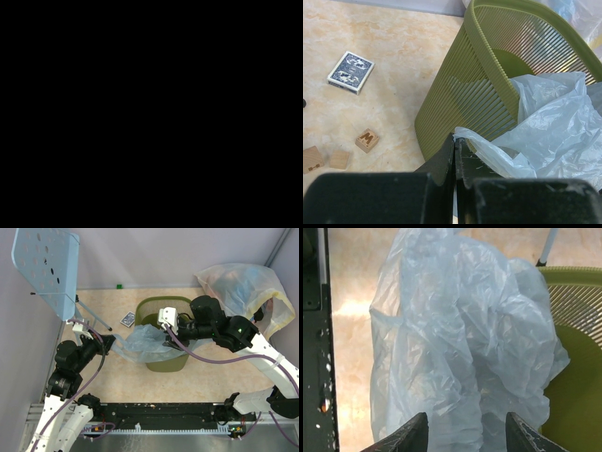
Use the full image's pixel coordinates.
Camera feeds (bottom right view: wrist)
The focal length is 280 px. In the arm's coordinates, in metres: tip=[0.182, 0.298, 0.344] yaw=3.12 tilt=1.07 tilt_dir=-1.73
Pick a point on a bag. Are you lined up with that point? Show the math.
Bag: at (458, 334)
Spot straight below the gripper: (460, 419)
Gap right in the picture ≈ -0.003 m
Gap up in the picture ≈ 0.050 m
Picture right, in the arm's axes = (cos(yaw), sin(yaw)) = (cos(3.12), sin(3.12)) = (-1.000, 0.022)
Picture up, in the arm's axes = (-sin(yaw), cos(yaw)) = (-0.022, -1.000)
Move = gap right × picture right + gap up × picture up = -0.003 × (-1.000, 0.022) + 0.050 × (-0.022, -1.000) = (0.002, -0.050) m
New position = tip + move = (0.182, 0.298) + (0.002, -0.050) = (0.184, 0.248) m
Length of the move = √(0.002² + (-0.050)²) = 0.050 m
Lined up (within 0.02 m)? 0.050 ≥ 0.02, so no
